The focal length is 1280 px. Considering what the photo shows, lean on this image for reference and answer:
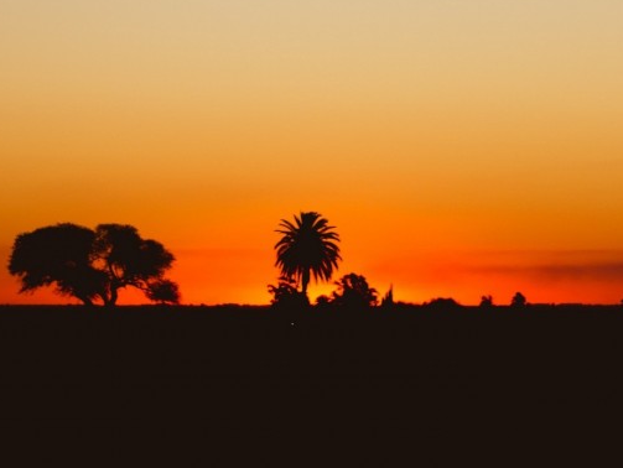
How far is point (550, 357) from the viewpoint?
63091 millimetres

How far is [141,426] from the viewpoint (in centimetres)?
3583

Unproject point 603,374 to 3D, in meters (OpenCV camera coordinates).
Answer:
(12.24, 5.89, 53.30)

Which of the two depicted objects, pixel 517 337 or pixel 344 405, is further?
pixel 517 337

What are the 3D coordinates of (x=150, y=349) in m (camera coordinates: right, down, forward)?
(-9.05, 6.52, 71.97)

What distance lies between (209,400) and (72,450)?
1208cm

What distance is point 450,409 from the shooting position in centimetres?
4007

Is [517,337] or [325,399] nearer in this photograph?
[325,399]

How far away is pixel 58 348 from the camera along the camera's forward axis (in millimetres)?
72303

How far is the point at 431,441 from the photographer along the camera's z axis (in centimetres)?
3286

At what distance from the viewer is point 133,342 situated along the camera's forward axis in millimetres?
79760

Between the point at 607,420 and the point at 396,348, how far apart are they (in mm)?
30092

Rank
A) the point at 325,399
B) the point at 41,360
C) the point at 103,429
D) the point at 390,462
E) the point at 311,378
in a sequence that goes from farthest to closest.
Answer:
the point at 41,360 > the point at 311,378 > the point at 325,399 > the point at 103,429 > the point at 390,462

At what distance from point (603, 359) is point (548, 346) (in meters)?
9.32

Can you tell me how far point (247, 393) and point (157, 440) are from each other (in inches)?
495

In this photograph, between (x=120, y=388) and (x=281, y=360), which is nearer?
(x=120, y=388)

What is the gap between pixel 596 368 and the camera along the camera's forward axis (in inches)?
2226

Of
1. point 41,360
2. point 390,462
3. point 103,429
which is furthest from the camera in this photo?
point 41,360

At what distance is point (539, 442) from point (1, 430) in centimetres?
1450

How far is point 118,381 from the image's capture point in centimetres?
5019

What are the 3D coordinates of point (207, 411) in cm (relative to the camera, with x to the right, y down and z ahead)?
(-323, 552, 3974)

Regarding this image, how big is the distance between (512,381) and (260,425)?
1609cm

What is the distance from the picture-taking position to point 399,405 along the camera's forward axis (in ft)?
135
